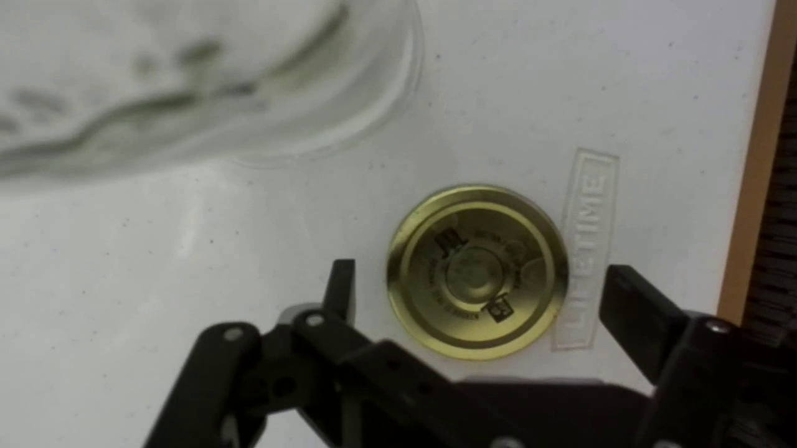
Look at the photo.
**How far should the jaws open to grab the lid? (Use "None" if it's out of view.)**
approximately 7 centimeters

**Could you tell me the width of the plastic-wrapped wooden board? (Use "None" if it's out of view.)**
None

